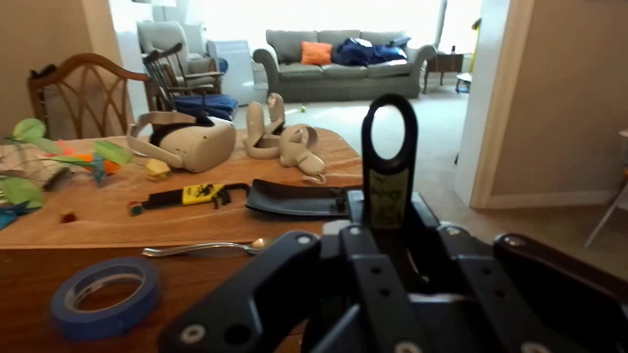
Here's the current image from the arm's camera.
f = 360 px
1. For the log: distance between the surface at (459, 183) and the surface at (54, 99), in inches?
I get 85.5 in.
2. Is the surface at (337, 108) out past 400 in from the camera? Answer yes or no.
no
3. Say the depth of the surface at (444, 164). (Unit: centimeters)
Roughly 276.4 cm from the viewpoint.
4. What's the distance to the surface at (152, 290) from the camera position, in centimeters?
I'd estimate 41.2 cm.
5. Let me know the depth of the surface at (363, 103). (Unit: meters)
About 4.535 m.
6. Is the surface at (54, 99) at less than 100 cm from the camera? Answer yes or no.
no
